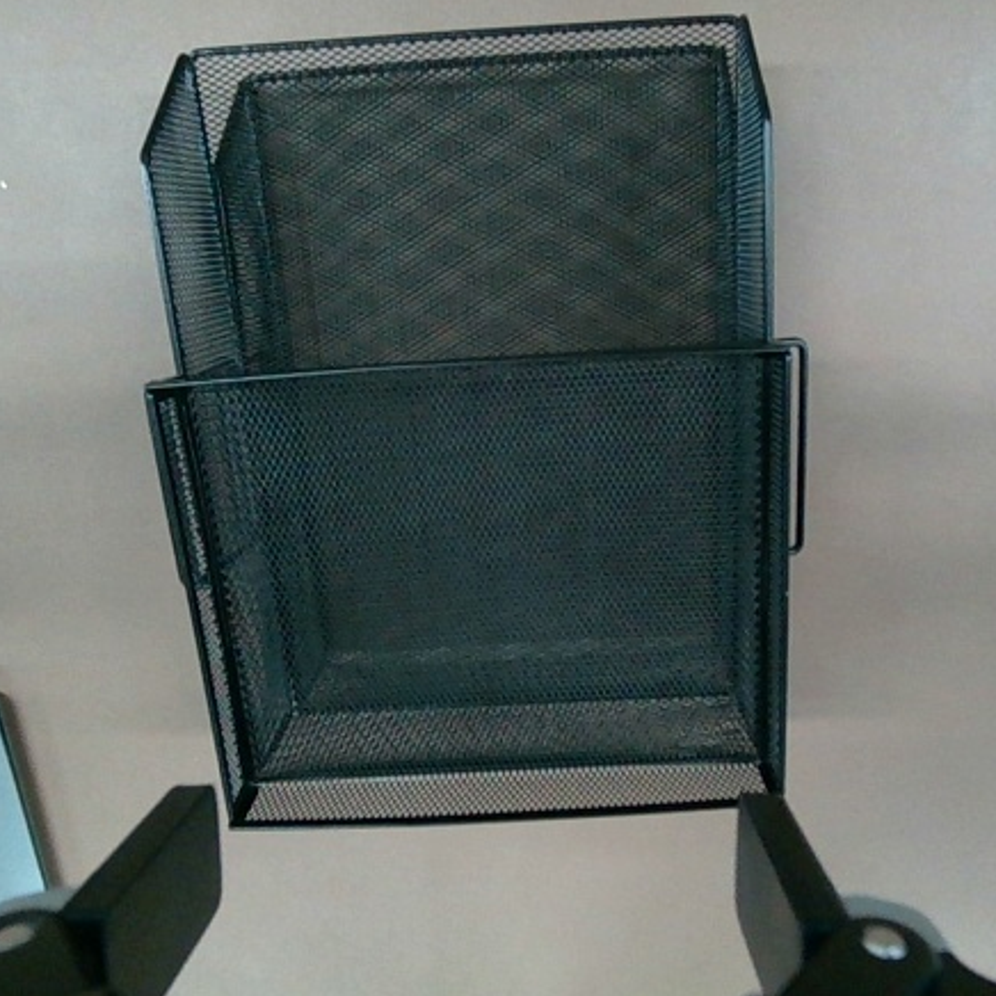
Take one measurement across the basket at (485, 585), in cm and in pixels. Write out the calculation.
True span ≈ 25.3 cm
Edge pixels: (190, 605), (786, 572)
Apparent span = √((786 − 190)² + (605 − 572)²) = 597 px
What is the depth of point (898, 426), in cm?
49.0
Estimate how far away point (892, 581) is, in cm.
51.5
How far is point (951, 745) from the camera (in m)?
0.544
